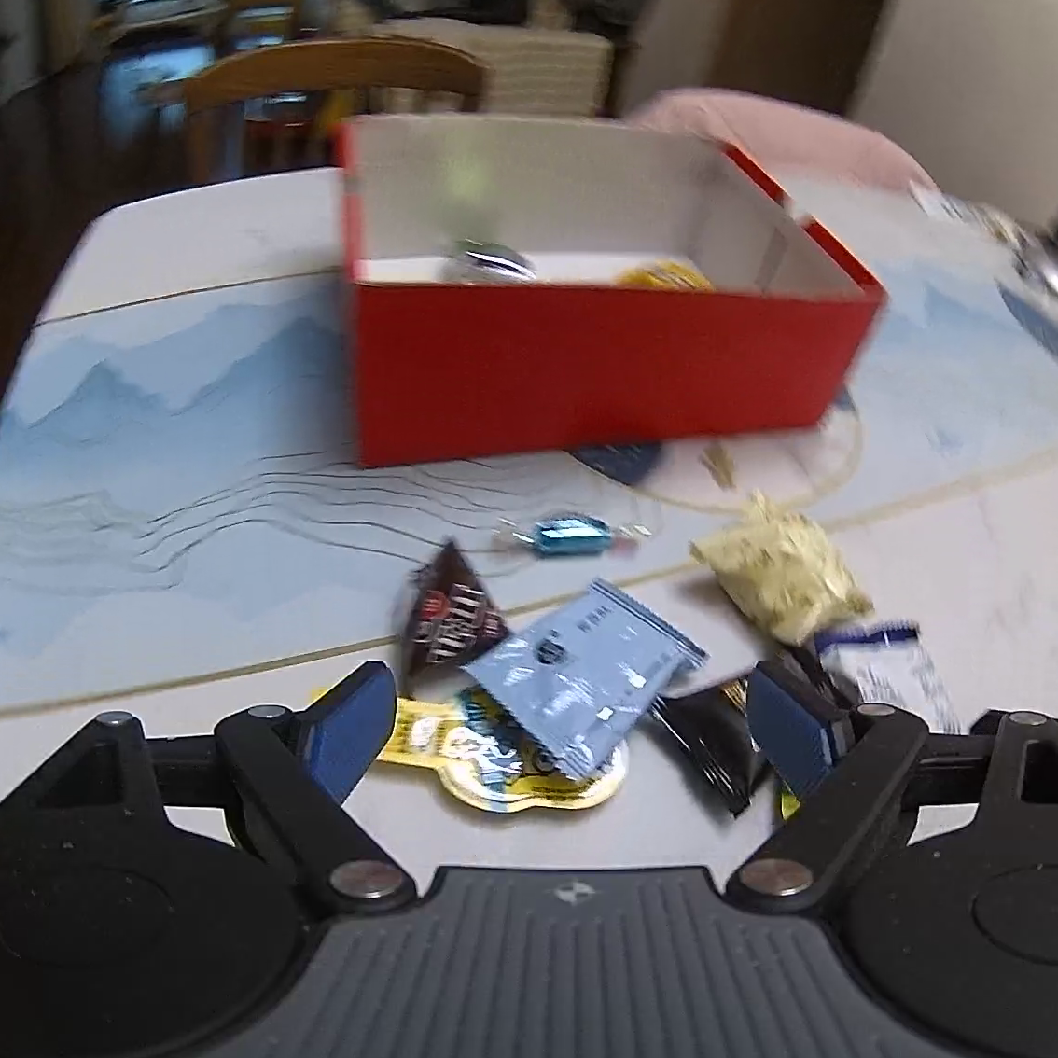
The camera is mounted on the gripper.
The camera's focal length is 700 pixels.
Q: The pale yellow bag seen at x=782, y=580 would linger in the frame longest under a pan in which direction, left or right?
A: right
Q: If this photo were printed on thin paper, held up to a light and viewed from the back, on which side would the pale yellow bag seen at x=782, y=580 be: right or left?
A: left
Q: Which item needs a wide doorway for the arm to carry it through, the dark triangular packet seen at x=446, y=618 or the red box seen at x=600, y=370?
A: the red box
